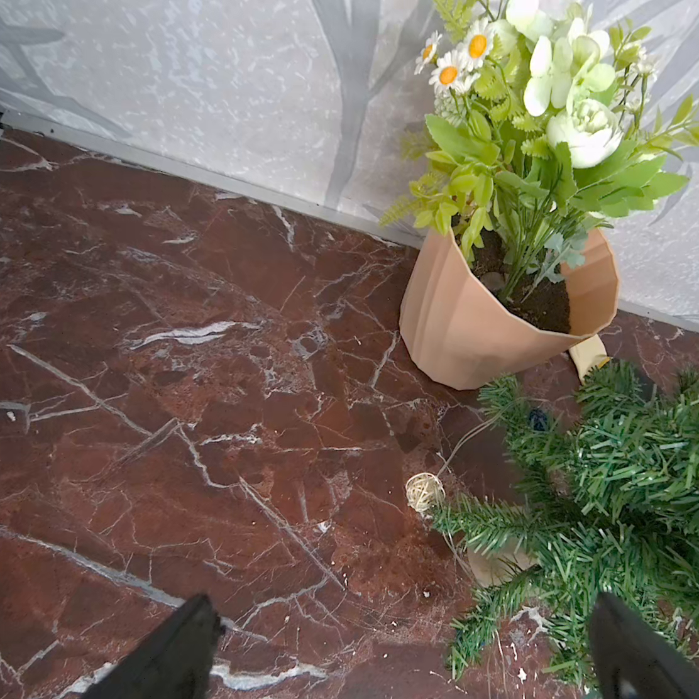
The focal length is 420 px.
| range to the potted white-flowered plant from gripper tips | 28.6 cm |
